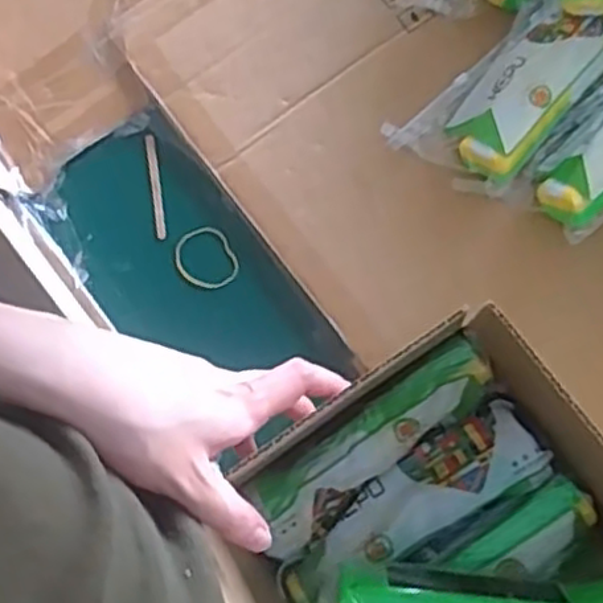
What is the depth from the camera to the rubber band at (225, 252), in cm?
62.7
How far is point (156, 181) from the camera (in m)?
0.63
